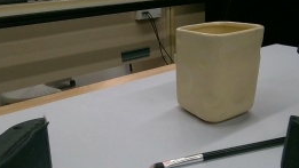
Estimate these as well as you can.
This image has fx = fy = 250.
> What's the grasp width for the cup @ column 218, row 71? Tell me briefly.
Looks like 97 mm.
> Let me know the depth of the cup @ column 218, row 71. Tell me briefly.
I'd estimate 272 mm.
